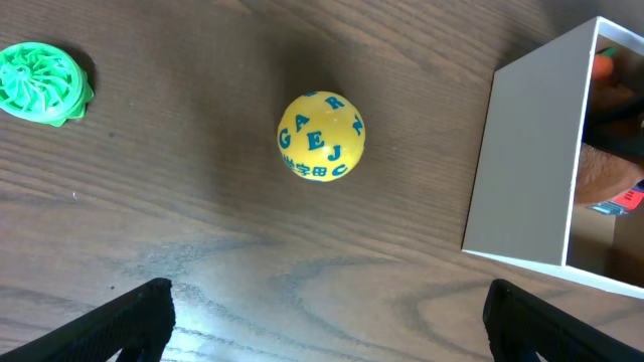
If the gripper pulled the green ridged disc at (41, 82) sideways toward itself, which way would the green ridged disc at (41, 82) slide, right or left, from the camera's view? right
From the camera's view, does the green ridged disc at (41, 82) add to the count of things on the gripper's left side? yes
